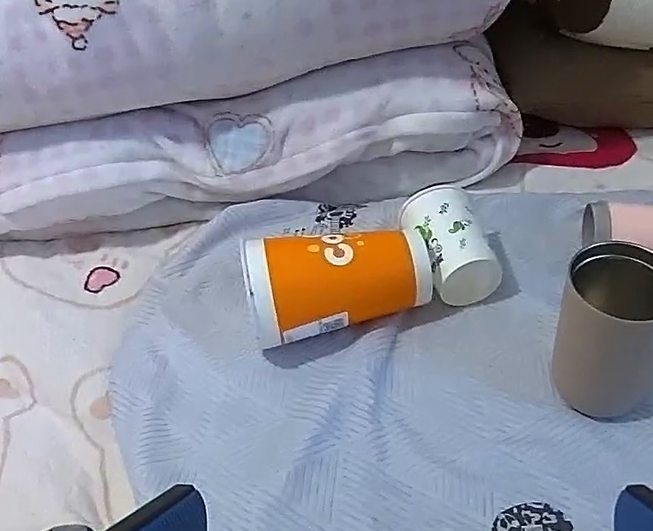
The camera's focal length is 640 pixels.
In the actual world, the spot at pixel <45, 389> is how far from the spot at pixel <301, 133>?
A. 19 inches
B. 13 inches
B.
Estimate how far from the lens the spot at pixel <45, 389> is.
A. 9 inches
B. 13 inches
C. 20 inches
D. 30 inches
C.
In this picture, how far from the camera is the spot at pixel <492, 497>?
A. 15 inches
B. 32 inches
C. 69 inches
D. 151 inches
A.
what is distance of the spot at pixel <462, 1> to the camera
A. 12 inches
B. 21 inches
B.
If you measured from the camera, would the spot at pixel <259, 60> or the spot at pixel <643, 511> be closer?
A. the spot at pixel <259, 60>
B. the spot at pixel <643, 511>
B.
